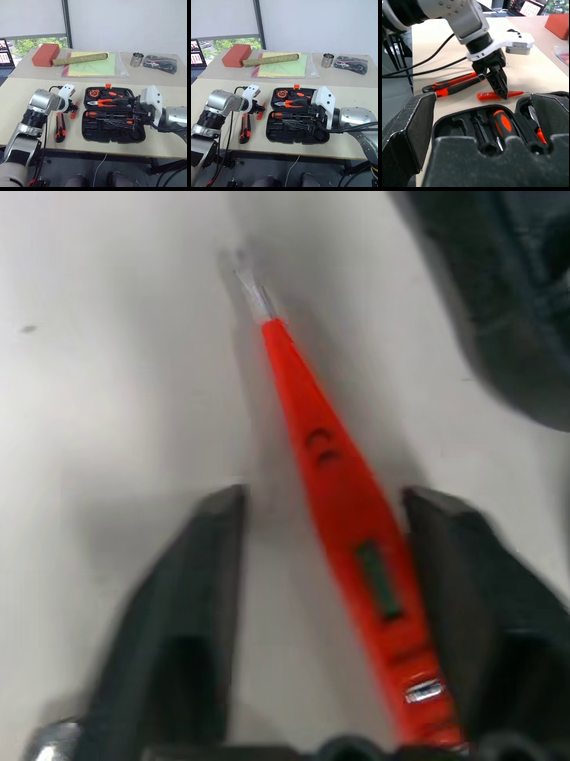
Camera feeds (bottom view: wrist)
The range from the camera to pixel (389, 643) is 9.4cm.
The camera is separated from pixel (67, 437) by 9.7cm.
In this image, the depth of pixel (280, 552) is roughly 9.7cm.
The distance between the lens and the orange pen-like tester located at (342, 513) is 9.6cm.
